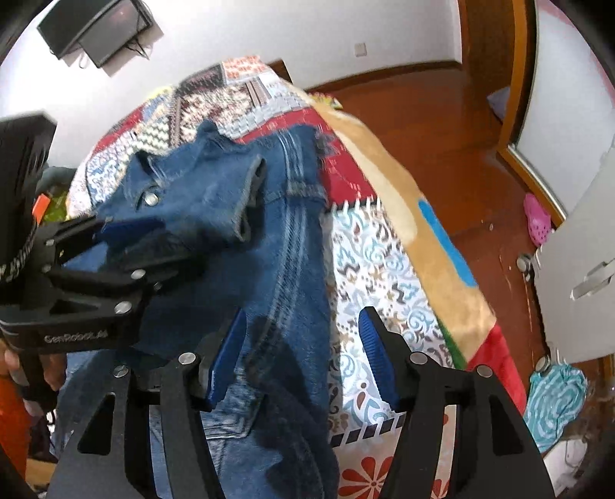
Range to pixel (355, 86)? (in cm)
124.6 cm

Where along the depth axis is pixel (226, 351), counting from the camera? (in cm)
8.2 cm

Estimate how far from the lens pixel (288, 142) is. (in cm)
21.7 cm

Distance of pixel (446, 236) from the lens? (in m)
0.209 m

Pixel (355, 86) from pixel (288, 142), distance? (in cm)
147.3 cm

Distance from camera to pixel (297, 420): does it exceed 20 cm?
no

